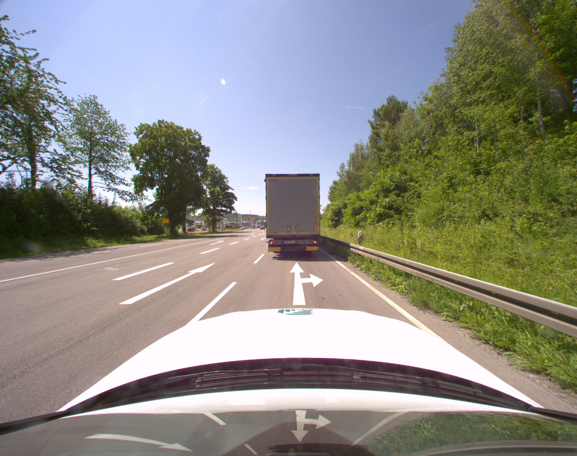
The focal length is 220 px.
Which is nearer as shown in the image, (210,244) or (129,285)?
(129,285)

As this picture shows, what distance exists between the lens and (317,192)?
10.2 metres

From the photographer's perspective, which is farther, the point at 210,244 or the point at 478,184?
the point at 210,244

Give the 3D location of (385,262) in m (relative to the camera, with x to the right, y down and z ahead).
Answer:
(2.62, 0.99, 6.09)

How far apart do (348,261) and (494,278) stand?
4.78m

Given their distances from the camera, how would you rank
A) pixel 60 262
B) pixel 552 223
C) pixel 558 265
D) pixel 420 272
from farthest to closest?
pixel 60 262 → pixel 552 223 → pixel 558 265 → pixel 420 272

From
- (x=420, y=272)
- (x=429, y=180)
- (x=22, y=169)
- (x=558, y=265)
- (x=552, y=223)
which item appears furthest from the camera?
(x=22, y=169)

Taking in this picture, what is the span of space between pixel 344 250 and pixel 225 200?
49.8 m

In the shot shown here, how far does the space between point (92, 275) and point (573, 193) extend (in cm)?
1448

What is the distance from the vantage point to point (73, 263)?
942 cm

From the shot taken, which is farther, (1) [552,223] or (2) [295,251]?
(2) [295,251]

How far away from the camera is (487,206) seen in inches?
343

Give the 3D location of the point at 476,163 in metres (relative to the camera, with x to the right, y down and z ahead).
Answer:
(10.00, -3.39, 11.72)

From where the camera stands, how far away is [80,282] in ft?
19.8

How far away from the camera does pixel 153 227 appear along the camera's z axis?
122 ft

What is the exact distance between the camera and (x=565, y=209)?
6338 millimetres

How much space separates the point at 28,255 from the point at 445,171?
25681 millimetres

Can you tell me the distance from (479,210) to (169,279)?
12.1 m

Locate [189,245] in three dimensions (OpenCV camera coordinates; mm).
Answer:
(-8453, 1518, 17764)

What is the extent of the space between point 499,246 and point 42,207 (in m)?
30.2

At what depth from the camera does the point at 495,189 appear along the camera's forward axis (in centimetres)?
917

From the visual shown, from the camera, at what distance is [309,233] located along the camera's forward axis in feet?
33.4

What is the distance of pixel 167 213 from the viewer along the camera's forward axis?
35340 mm
